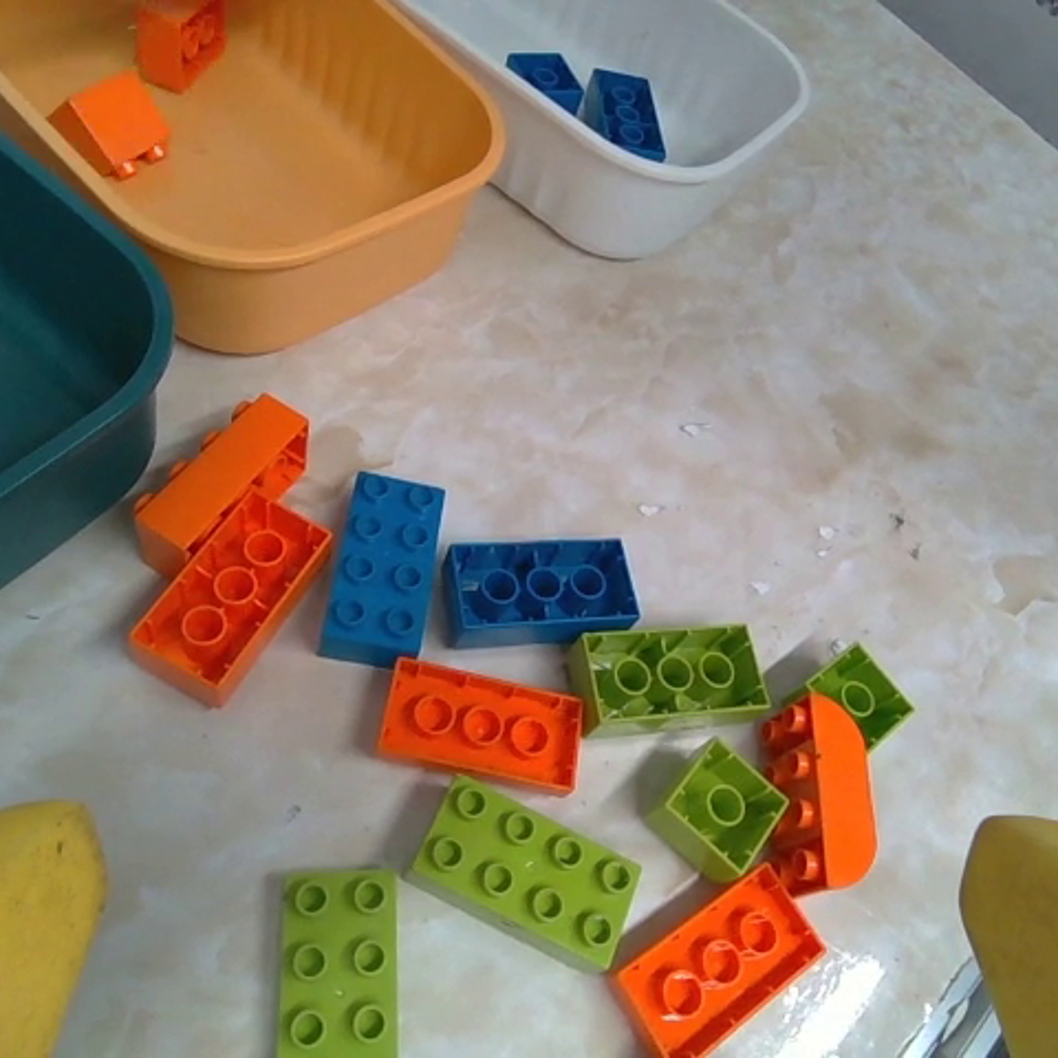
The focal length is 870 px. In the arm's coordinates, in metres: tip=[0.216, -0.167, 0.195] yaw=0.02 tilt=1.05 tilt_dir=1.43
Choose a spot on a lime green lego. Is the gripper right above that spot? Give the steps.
Lime green lego: at (494, 858)
Where the gripper would land: (362, 993)
Error right in the picture ≈ 0.034 m
Error up in the picture ≈ 0.035 m
Picture right, in the arm's axes = (cos(yaw), sin(yaw)) = (cos(0.02), sin(0.02)) = (1.000, 0.020)
Picture up, in the arm's axes = (-sin(yaw), cos(yaw)) = (-0.020, 1.000)
Move = error right × picture right + error up × picture up = 0.034 × (1.000, 0.020) + 0.035 × (-0.020, 1.000) = (0.033, 0.036) m
Goal = tip + move = (0.216, -0.167) + (0.033, 0.036) = (0.249, -0.131) m
Distance to move = √(0.033² + 0.036²) = 0.049 m
Lined up (within 0.02 m)? 0.049 ≥ 0.02, so no
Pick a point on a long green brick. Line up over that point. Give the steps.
Long green brick: at (854, 682)
Where the gripper would land: (362, 993)
Error right in the picture ≈ 0.163 m
Error up in the picture ≈ 0.103 m
Picture right, in the arm's axes = (cos(yaw), sin(yaw)) = (cos(0.02), sin(0.02)) = (1.000, 0.020)
Picture up, in the arm's axes = (-sin(yaw), cos(yaw)) = (-0.020, 1.000)
Move = error right × picture right + error up × picture up = 0.163 × (1.000, 0.020) + 0.103 × (-0.020, 1.000) = (0.161, 0.106) m
Goal = tip + move = (0.216, -0.167) + (0.161, 0.106) = (0.377, -0.061) m
Distance to move = √(0.161² + 0.106²) = 0.193 m
Already lined up (within 0.02 m)? 0.193 ≥ 0.02, so no
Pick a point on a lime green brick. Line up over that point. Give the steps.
Lime green brick: at (686, 677)
Where the gripper would land: (362, 993)
Error right in the picture ≈ 0.098 m
Error up in the picture ≈ 0.099 m
Picture right, in the arm's axes = (cos(yaw), sin(yaw)) = (cos(0.02), sin(0.02)) = (1.000, 0.020)
Picture up, in the arm's axes = (-sin(yaw), cos(yaw)) = (-0.020, 1.000)
Move = error right × picture right + error up × picture up = 0.098 × (1.000, 0.020) + 0.099 × (-0.020, 1.000) = (0.096, 0.101) m
Goal = tip + move = (0.216, -0.167) + (0.096, 0.101) = (0.312, -0.066) m
Distance to move = √(0.096² + 0.101²) = 0.139 m
Already lined up (within 0.02 m)? 0.139 ≥ 0.02, so no
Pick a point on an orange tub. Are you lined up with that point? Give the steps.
Orange tub: at (333, 148)
Where the gripper would land: (362, 993)
Error right in the picture ≈ -0.052 m
Error up in the picture ≈ 0.353 m
Picture right, in the arm's axes = (cos(yaw), sin(yaw)) = (cos(0.02), sin(0.02)) = (1.000, 0.020)
Picture up, in the arm's axes = (-sin(yaw), cos(yaw)) = (-0.020, 1.000)
Move = error right × picture right + error up × picture up = -0.052 × (1.000, 0.020) + 0.353 × (-0.020, 1.000) = (-0.059, 0.352) m
Goal = tip + move = (0.216, -0.167) + (-0.059, 0.352) = (0.157, 0.185) m
Distance to move = √((-0.059)² + 0.352²) = 0.357 m
Lined up (within 0.02 m)? 0.357 ≥ 0.02, so no
